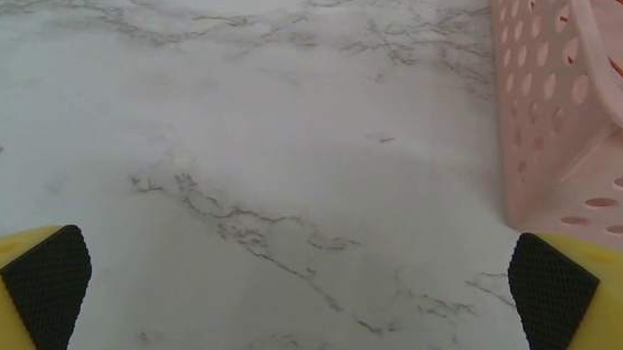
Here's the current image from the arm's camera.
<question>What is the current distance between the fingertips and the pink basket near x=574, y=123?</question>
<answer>8 centimetres</answer>
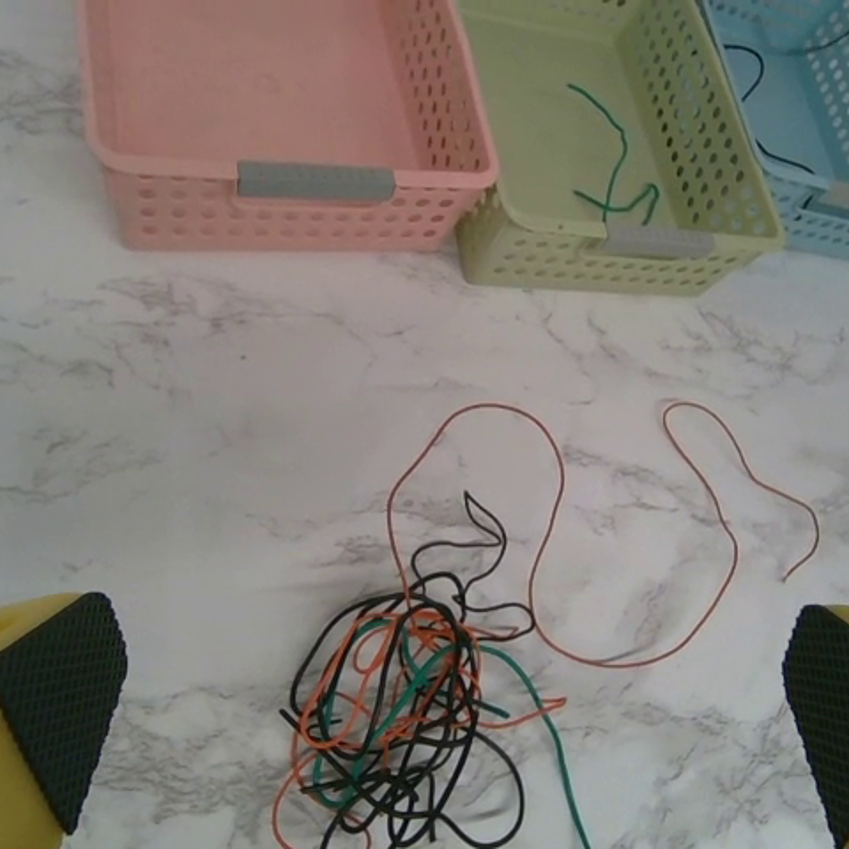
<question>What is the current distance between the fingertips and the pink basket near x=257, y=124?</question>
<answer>43 centimetres</answer>
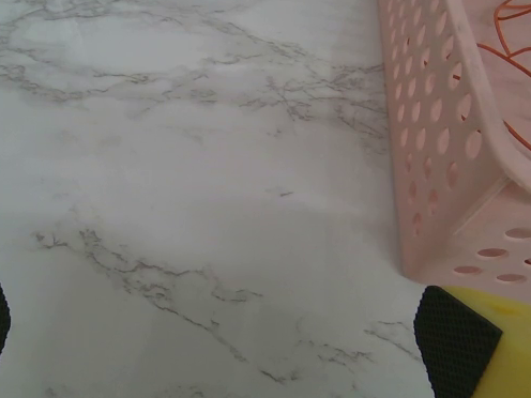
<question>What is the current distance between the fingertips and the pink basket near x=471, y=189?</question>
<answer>8 centimetres</answer>
